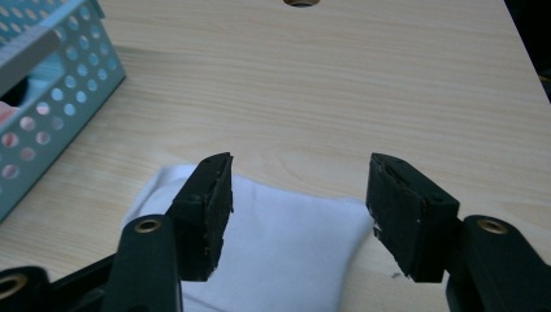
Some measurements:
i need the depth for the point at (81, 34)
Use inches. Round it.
It's about 9 inches away.

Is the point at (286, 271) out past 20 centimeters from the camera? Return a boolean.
false

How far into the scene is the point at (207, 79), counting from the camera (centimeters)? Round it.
Looks like 27 centimeters.

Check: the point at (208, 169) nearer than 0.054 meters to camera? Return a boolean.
false

